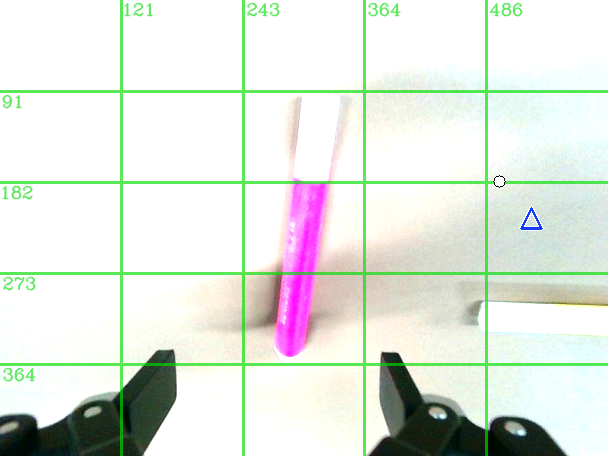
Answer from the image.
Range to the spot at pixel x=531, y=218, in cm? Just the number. 17.8
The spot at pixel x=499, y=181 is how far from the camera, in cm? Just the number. 17.1
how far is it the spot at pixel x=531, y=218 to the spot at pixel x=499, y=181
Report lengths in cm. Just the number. 2.7
